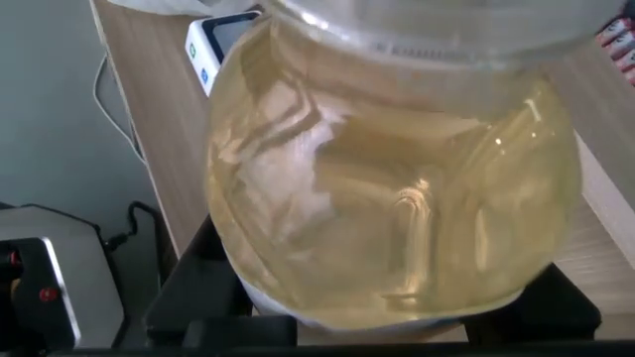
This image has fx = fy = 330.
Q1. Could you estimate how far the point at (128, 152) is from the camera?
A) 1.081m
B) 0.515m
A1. A)

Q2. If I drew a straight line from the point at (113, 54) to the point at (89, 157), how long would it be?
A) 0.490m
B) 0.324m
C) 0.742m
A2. C)

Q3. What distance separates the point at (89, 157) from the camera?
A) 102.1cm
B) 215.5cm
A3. A)

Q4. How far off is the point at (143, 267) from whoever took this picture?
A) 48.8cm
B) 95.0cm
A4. B)

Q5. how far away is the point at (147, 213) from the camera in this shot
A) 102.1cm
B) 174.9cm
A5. A)

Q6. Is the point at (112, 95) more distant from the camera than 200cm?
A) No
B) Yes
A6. A)

